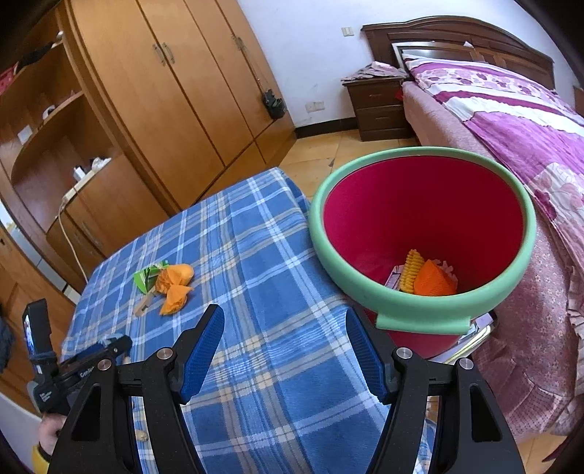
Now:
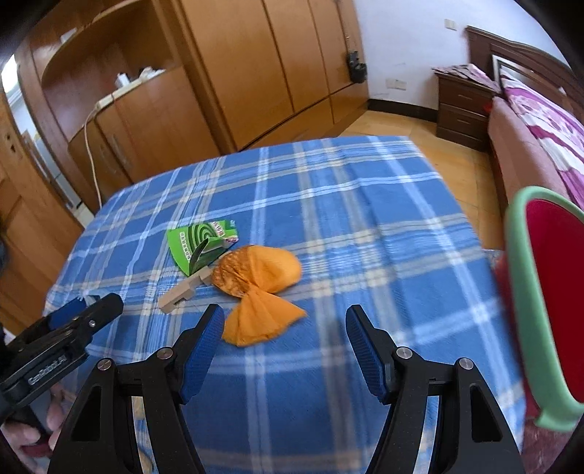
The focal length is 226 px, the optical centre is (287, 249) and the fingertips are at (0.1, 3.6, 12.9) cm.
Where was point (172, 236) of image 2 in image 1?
[137, 278]
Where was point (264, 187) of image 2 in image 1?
[183, 236]
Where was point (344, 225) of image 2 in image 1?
[219, 243]
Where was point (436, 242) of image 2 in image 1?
[268, 233]
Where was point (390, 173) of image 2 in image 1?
[252, 201]
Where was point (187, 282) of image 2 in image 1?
[146, 296]
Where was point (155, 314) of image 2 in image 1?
[133, 320]
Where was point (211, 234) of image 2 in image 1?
[155, 269]
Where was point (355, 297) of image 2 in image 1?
[220, 277]
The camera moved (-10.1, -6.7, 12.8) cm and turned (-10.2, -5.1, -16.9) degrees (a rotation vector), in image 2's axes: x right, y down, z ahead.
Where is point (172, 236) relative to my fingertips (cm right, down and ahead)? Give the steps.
Same point in image 1: (137, 278)
Lens distortion: too large to triangulate
Depth ≈ 19.2 cm
Right of the camera ≈ -10.7 cm
Down from the camera ≈ -1.2 cm
Offset = (right, down, depth) - fingertips = (-10.7, -1.2, 19.2) - (0.1, 3.6, 12.9) = (-10.8, -4.8, 6.3) cm
Would closing now pinch that exact spot? no
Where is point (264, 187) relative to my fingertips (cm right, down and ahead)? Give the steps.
Same point in image 1: (183, 236)
Lens distortion: too large to triangulate
Depth ≈ 23.8 cm
Right of the camera ≈ -2.5 cm
Down from the camera ≈ -6.8 cm
Offset = (right, down, depth) - fingertips = (-2.5, -6.8, 23.8) - (0.1, 3.6, 12.9) = (-2.6, -10.4, 10.9) cm
Would closing now pinch that exact spot? no
